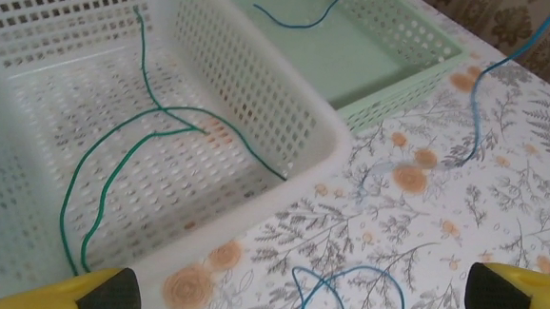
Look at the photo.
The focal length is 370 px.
Input: Estimate how far the white basket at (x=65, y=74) sits to the left or right of the gripper tips.
[A] right by 264 millimeters [B] left by 264 millimeters
Output: B
Input: How deep is the white basket relative to the fingertips, in the gripper's pointing direction?
[A] 236 millimeters [B] 165 millimeters [C] 488 millimeters [D] 340 millimeters
Output: D
